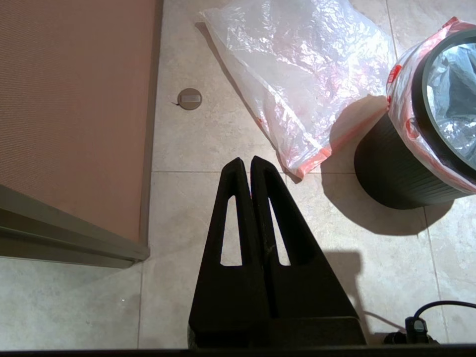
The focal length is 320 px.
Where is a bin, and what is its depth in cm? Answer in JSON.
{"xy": [389, 171], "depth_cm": 62.1}
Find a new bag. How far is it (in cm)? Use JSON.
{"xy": [303, 74], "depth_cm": 77.8}
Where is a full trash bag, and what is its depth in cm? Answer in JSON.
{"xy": [471, 124], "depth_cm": 59.5}
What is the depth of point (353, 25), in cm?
80.9
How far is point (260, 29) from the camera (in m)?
0.793
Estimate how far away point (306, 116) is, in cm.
76.2
